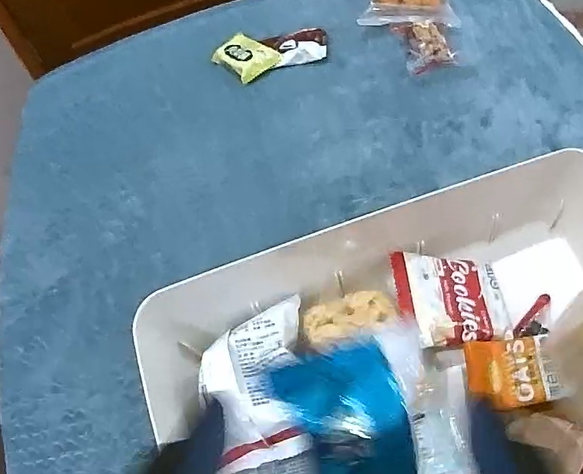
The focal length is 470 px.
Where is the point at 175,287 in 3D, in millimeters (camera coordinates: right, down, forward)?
(-68, 29, 269)

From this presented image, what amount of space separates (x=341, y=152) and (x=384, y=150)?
0.037 metres

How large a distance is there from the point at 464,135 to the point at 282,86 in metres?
0.183

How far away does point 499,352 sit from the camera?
259mm

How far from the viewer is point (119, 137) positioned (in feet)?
1.508

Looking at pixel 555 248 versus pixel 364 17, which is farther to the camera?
pixel 364 17

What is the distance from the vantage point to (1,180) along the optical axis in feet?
3.937

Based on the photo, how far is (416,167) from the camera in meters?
0.379

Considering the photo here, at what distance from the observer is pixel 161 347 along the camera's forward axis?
0.917ft

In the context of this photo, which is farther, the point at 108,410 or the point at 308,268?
the point at 108,410

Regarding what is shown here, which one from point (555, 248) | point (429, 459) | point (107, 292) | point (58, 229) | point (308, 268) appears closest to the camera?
point (429, 459)

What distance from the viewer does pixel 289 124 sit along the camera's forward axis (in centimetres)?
42.5

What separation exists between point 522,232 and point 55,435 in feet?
1.316

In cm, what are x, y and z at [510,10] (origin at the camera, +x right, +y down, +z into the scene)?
(25.2, -27.9, 47.3)

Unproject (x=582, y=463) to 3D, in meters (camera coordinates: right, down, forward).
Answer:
(0.174, 0.135, 0.220)

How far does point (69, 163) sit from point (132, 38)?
0.202 meters

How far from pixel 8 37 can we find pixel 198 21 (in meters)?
1.208

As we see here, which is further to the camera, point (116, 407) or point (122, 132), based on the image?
point (122, 132)

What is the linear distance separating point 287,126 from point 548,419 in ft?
1.057

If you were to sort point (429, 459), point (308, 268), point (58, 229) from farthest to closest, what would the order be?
1. point (58, 229)
2. point (308, 268)
3. point (429, 459)

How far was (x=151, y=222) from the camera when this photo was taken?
398 mm

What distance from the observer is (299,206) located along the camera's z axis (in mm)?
380

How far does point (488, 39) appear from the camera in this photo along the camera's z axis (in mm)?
449
